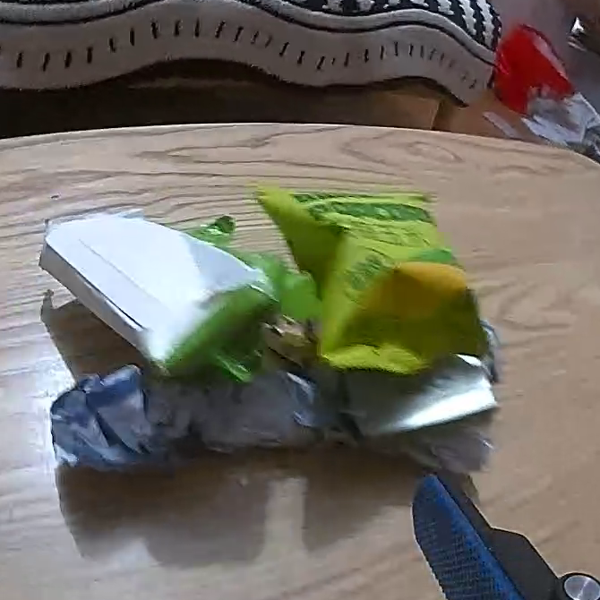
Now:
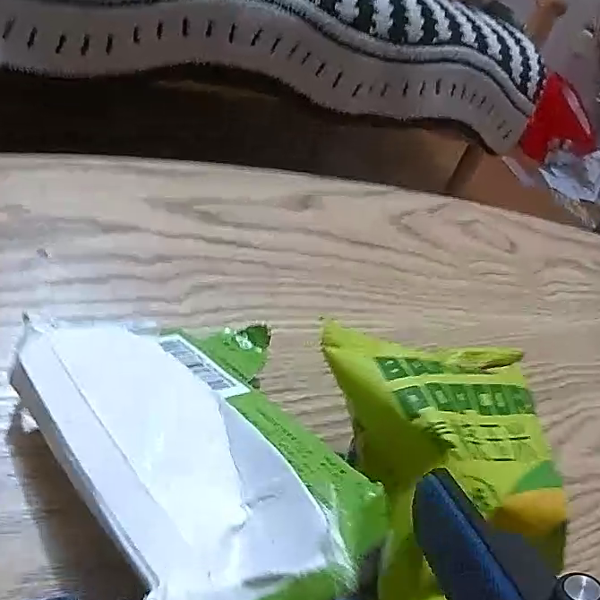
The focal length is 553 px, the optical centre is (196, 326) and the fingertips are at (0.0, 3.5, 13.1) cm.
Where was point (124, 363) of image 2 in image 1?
[114, 230]
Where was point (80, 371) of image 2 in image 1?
[84, 238]
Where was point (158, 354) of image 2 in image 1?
[139, 223]
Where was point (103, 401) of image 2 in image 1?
[102, 250]
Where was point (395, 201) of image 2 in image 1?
[344, 133]
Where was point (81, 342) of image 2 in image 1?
[83, 224]
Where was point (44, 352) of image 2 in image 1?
[64, 234]
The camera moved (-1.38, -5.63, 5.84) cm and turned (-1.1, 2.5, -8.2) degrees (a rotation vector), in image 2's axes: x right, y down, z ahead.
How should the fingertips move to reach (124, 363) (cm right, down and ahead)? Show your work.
Same point in image 1: (114, 230)
Lens distortion: small
Corrected for the turn = (114, 230) rotated by (1.1, -2.5, 8.2) degrees = (104, 206)
Shift in y = 206 − 363 = -157 px
Pixels from centre = 206 − 326 = -120 px
Depth = (focal length × move down − pixels from centre × move ahead) / shift = (553 × (-5.63) − (-120) × 5.84) / (-157) = (-3113.39 − (-700.8)) / (-157) = -2412.59 / (-157) = 15.4 cm
Right of the camera = (x − centre x) × depth / focal length = (124 − 196) × 15.4 / 553 = -2.0 cm
Down from the camera = (y − centre y) × depth / focal length = (363 − 326) × 15.4 / 553 = 1.0 cm
Offset = (right, down, depth) − fingertips = (-2.0, 1.0, 15.4) − (0.0, 3.5, 13.1) = (-2.0, -2.5, 2.3) cm
Is that point where the fingertips would close? no
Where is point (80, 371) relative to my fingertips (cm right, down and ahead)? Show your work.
Same point in image 1: (84, 238)
Lens distortion: small
Corrected for the turn = (84, 238) rotated by (1.1, -2.5, 8.2) degrees = (73, 209)
Shift in y = 209 − 371 = -162 px
Pixels from centre = 209 − 326 = -117 px
Depth = (focal length × move down − pixels from centre × move ahead) / shift = (553 × (-5.63) − (-117) × 5.84) / (-162) = (-3113.39 − (-683.28)) / (-162) = -2430.11 / (-162) = 15.0 cm
Right of the camera = (x − centre x) × depth / focal length = (80 − 196) × 15.0 / 553 = -3.1 cm
Down from the camera = (y − centre y) × depth / focal length = (371 − 326) × 15.0 / 553 = 1.2 cm
Offset = (right, down, depth) − fingertips = (-3.1, 1.2, 15.0) − (0.0, 3.5, 13.1) = (-3.1, -2.3, 1.9) cm
Is that point where the fingertips would close? no
